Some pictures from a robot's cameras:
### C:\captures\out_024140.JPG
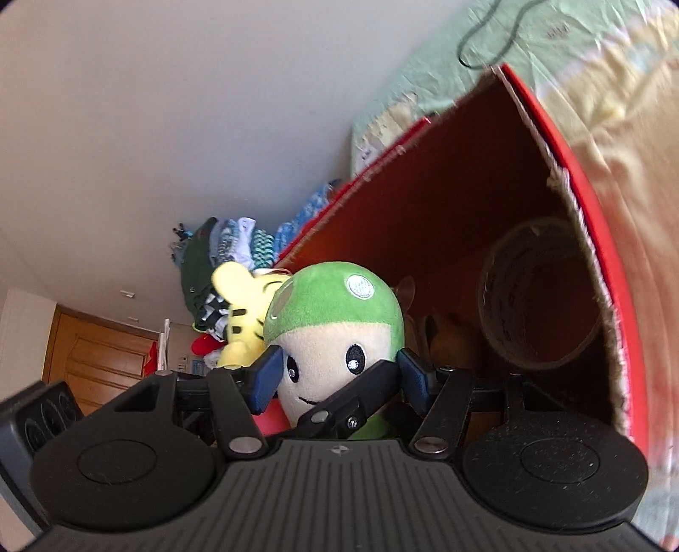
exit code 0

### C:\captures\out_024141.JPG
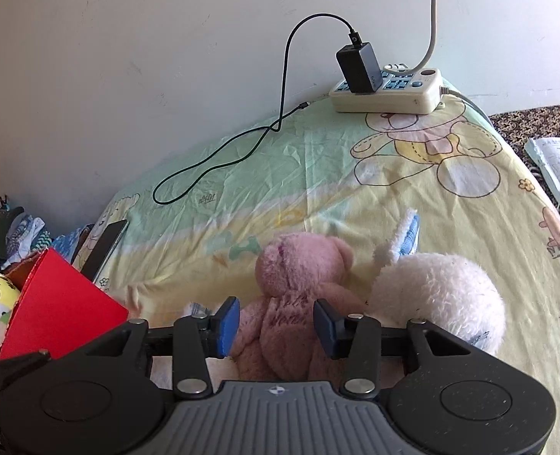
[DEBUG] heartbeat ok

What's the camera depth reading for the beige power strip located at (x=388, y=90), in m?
0.329 metres.
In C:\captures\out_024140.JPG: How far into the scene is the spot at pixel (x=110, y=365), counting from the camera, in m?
1.919 metres.
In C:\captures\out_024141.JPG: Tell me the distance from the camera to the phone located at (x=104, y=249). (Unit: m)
0.433 metres.
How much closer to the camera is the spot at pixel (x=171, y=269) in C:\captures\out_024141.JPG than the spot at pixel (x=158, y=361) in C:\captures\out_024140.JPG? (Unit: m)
0.793 metres.
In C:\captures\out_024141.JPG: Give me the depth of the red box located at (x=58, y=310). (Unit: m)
0.212 metres.
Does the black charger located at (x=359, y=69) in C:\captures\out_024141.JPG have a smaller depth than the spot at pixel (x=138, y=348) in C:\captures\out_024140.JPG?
Yep.
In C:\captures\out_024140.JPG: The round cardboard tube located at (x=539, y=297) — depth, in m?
0.194 metres.
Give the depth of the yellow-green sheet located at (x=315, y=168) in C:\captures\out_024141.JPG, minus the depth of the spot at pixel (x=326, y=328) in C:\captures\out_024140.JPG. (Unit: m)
0.202 metres.
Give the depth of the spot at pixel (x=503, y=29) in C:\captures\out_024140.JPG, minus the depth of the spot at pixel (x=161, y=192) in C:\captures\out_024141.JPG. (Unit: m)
-0.236 metres.
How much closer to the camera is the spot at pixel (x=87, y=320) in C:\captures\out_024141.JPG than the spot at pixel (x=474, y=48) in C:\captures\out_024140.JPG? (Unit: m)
0.064 metres.
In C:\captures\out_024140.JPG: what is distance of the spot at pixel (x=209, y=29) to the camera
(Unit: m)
0.374 metres.
